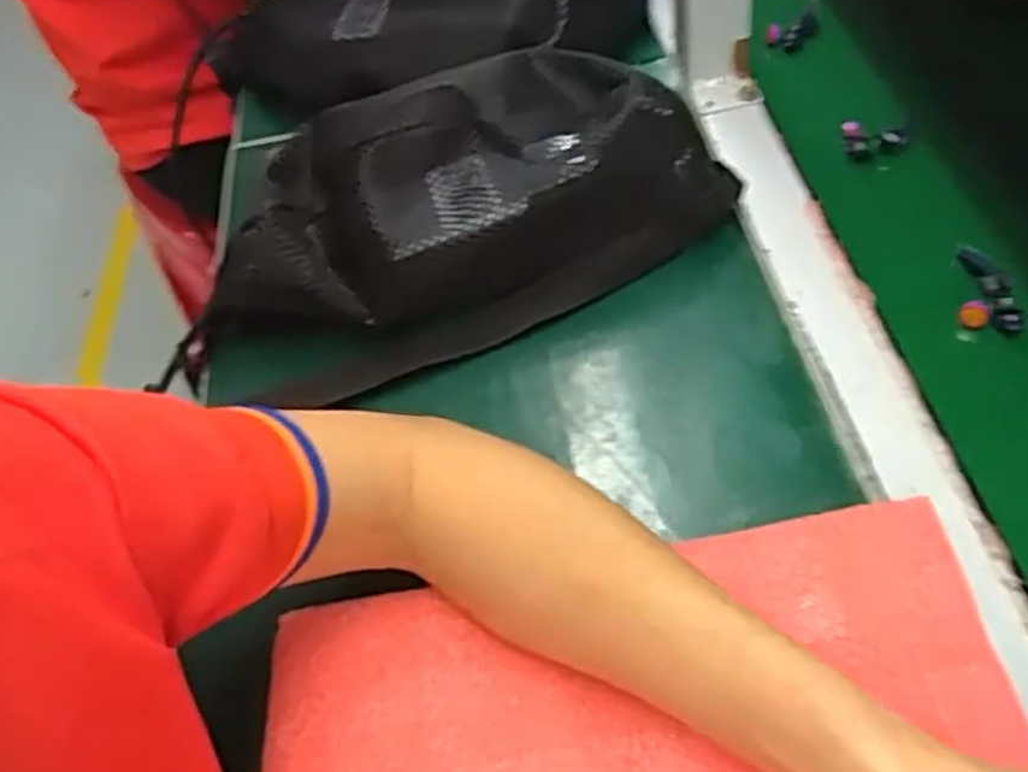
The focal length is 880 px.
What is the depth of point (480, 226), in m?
0.41
